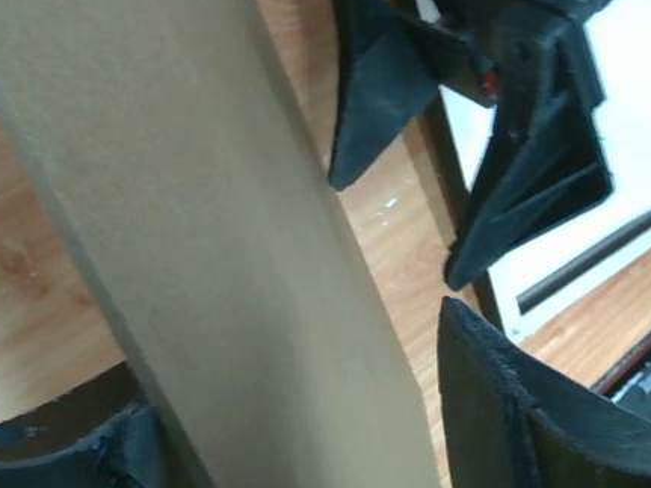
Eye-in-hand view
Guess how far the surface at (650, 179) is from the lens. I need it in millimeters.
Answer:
482 mm.
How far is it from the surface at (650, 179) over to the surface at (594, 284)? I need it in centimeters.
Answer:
9.7 cm.
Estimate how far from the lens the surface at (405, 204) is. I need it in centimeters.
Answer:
40.9 cm.
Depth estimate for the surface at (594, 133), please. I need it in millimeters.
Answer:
243 mm.
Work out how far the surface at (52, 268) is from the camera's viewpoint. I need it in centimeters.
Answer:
32.2 cm.
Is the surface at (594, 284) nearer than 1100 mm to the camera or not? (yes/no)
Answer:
Yes.
